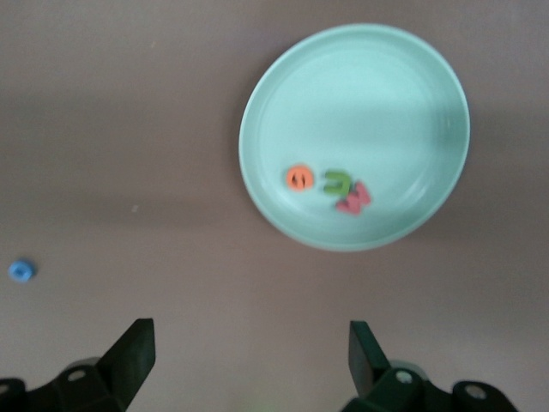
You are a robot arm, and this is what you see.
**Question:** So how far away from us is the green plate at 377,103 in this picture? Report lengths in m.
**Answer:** Looks like 0.289 m.

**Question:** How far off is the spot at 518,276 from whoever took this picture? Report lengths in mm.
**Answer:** I'd estimate 363 mm.

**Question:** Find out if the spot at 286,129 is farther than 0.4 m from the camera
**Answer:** Nope

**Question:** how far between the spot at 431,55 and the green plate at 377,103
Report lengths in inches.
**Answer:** Straight line: 2.2 in.

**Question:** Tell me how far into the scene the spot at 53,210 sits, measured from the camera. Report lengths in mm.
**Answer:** The depth is 360 mm.

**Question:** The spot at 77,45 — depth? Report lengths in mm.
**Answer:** I'd estimate 287 mm.

